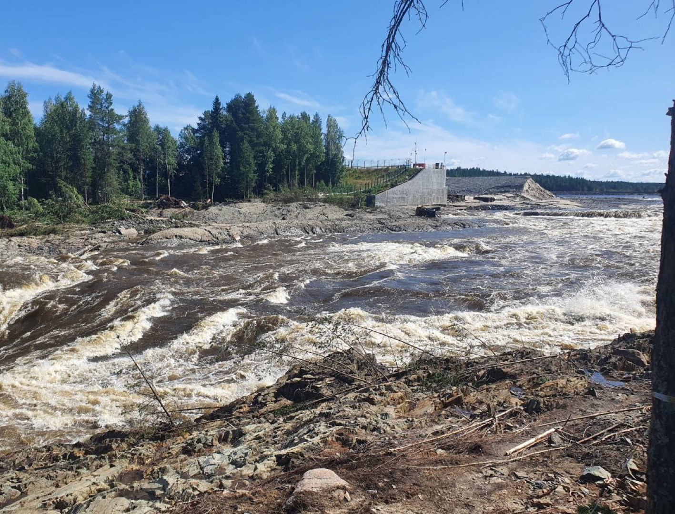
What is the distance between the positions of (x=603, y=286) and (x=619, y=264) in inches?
205

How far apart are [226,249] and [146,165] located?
3129 cm

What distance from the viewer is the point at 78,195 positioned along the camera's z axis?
1142 inches

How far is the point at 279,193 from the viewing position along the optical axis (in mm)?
44250

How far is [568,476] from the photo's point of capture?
322 cm

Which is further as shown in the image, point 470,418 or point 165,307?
point 165,307

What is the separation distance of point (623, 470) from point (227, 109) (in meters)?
55.4

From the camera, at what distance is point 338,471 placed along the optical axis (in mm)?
3475

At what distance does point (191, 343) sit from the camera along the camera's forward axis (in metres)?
9.82

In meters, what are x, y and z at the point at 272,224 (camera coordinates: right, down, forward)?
(-4.39, -2.19, 30.05)

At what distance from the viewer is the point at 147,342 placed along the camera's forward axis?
9.95m

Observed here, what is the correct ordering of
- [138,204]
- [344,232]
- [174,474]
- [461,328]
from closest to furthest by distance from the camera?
[174,474]
[461,328]
[344,232]
[138,204]

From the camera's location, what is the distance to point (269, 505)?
9.97 feet

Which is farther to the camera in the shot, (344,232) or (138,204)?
(138,204)

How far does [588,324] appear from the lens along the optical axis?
34.7 ft

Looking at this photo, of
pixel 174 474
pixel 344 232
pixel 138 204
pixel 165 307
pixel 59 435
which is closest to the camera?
pixel 174 474

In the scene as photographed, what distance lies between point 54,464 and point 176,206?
112 feet

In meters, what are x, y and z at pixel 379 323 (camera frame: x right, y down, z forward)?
(1.03, 1.63, 10.88)

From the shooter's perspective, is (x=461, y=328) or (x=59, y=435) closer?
(x=59, y=435)

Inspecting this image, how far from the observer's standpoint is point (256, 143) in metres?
49.4

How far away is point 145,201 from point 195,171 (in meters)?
6.68

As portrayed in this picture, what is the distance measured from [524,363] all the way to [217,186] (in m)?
45.8

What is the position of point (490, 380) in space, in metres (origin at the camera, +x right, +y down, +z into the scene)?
(2.09, 1.69, 6.10)
